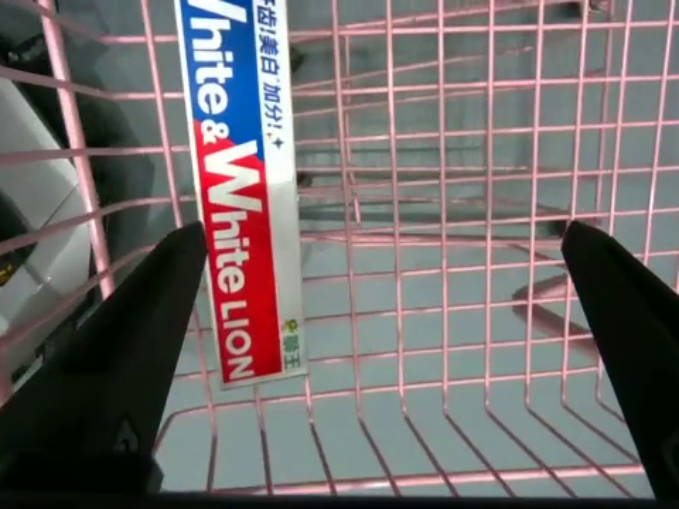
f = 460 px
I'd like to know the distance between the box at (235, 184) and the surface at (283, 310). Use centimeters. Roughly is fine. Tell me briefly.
Somewhere around 5cm.
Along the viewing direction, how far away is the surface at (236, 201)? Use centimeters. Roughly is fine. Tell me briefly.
I'd estimate 16cm.
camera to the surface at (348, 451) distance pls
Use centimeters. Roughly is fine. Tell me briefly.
Its depth is about 95cm.
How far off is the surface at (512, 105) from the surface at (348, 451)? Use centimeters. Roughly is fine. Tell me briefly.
It comes to 73cm.
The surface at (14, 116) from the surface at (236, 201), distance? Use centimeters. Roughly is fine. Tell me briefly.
It's about 55cm.
